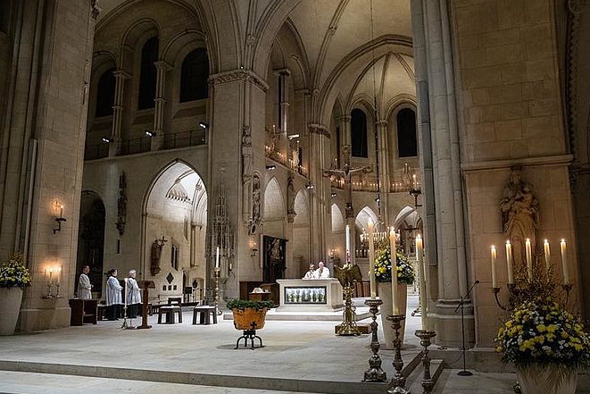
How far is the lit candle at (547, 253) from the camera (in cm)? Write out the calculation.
Edges: (546, 238), (548, 268)
Real span ≈ 36.7 cm
Span in pixels = √((548 - 546)² + (268 - 238)²) = 30 px
Focal length ≈ 470 px
Distance from the camera = focal length × real span / span in pixels = 470 × 36.7 / 30 = 575.0 cm
